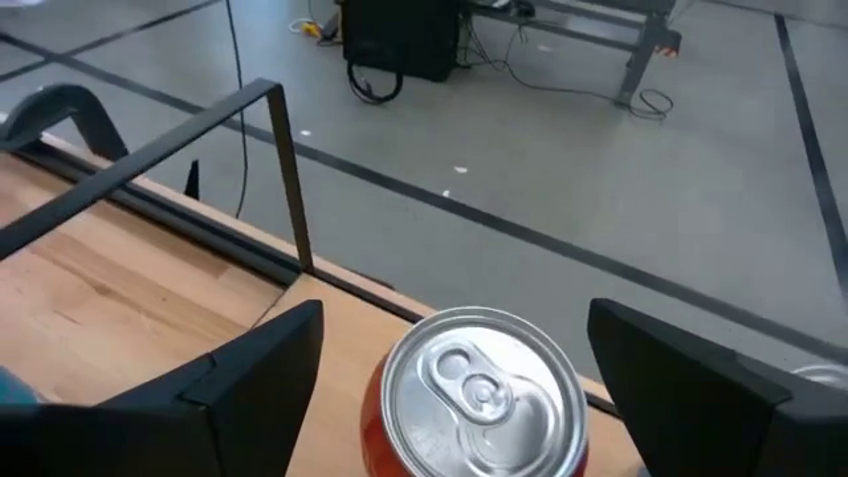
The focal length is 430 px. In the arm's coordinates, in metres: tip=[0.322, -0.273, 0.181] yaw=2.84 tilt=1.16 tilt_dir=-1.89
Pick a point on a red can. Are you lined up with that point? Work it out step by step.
Red can: pixel (484, 396)
Going straight down, the gripper lands at: (455, 351)
Offset right in the image: about 0.007 m
Offset up in the image: about -0.013 m
Image right, in the arm's axes = (cos(yaw), sin(yaw)) = (cos(2.84), sin(2.84)) = (-0.955, 0.297)
Image up, in the arm's axes = (-sin(yaw), cos(yaw)) = (-0.297, -0.955)
Move = offset right * image right + offset up * image up = 0.007 * (-0.955, 0.297) + (-0.013) * (-0.297, -0.955) = (-0.003, 0.014) m
Target = tip + move = (0.322, -0.273) + (-0.003, 0.014) = (0.319, -0.259) m
Distance to move = sqrt((-0.003)^2 + 0.014^2) = 0.014 m
Lined up (within 0.02 m)? 0.014 < 0.02, so yes
